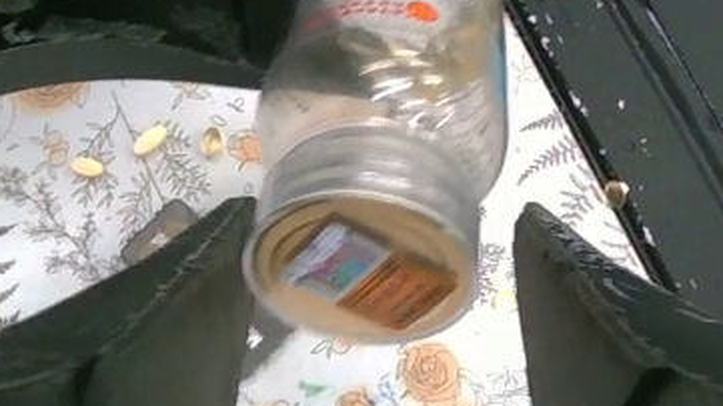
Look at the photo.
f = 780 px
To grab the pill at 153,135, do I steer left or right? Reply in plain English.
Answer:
The pill at 153,135 lies to the gripper's left.
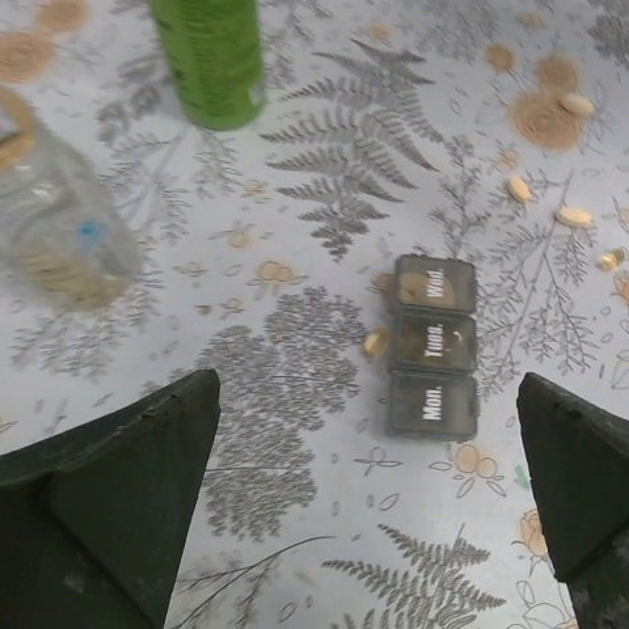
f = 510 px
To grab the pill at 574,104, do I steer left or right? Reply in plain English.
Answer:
The pill at 574,104 lies to the gripper's right.
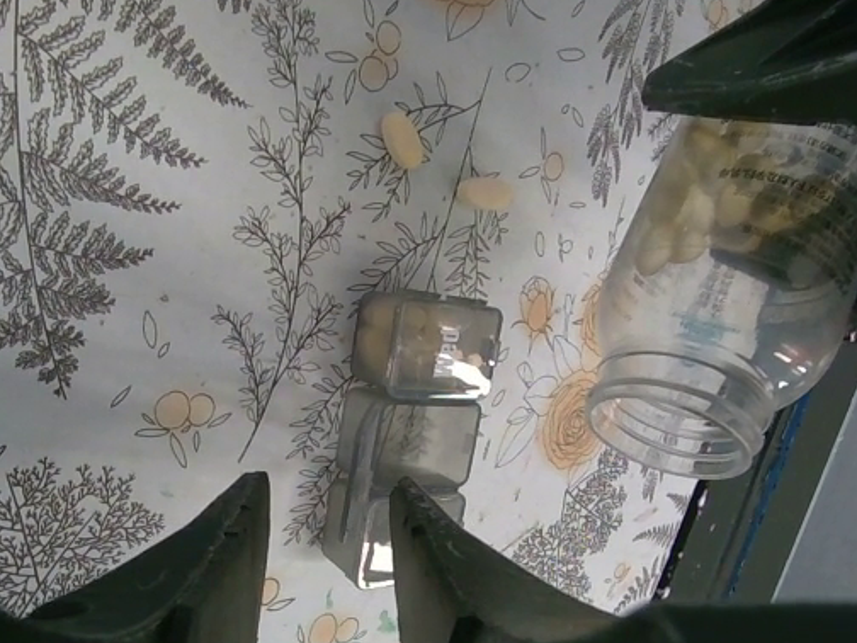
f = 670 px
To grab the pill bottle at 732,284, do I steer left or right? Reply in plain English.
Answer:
The pill bottle at 732,284 lies to the gripper's right.
